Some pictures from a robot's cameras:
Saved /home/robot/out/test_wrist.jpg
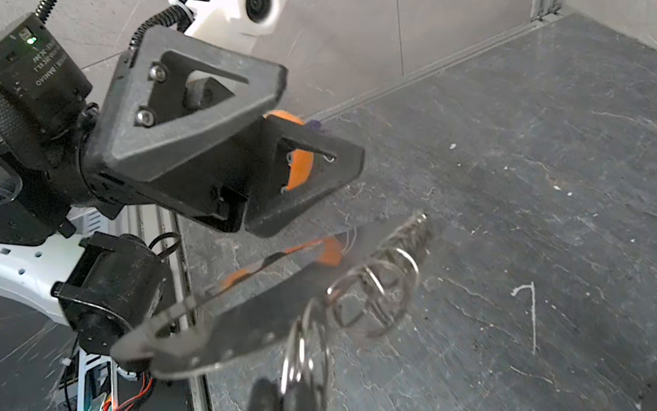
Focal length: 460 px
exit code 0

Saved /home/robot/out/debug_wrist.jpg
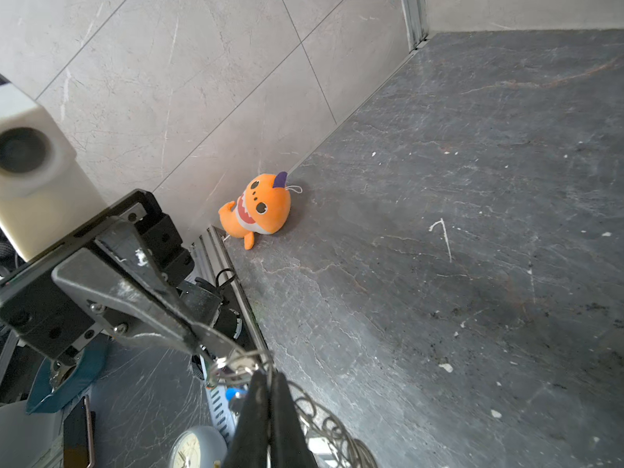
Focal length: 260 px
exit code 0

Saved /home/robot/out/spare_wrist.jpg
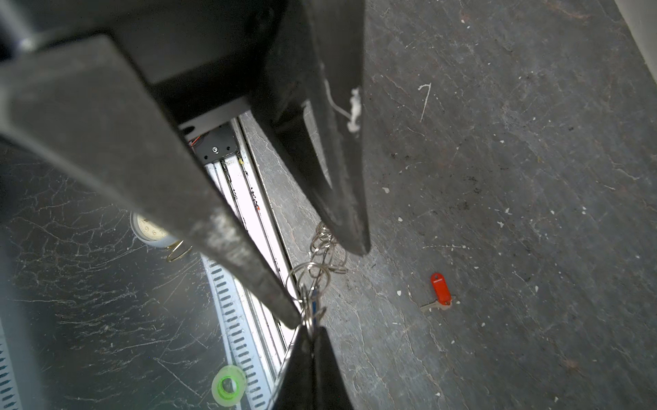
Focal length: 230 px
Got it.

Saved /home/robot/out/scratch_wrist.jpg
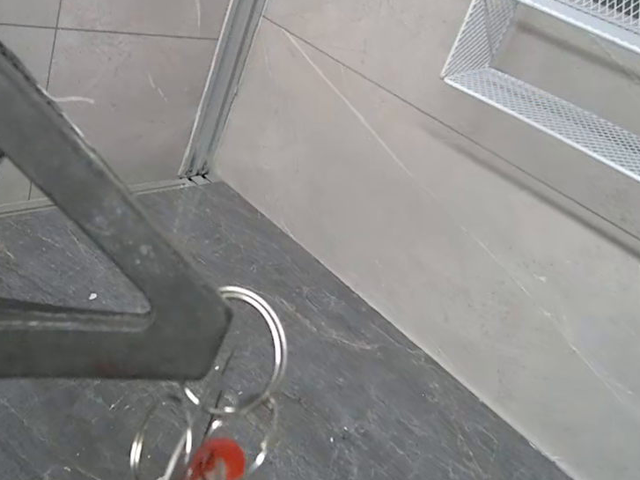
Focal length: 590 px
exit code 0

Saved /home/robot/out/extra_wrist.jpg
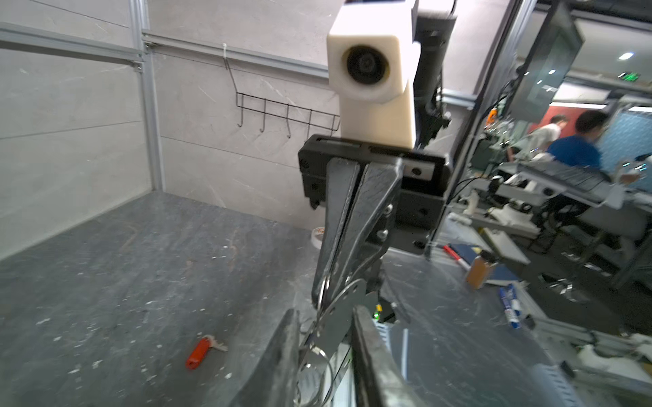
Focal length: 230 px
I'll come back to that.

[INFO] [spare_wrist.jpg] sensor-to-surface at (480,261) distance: 383 mm
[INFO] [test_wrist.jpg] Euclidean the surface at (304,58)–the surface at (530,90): 339 mm
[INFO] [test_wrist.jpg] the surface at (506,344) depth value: 465 mm
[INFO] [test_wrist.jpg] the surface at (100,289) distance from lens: 342 mm
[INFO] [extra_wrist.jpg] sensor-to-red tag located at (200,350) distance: 398 mm
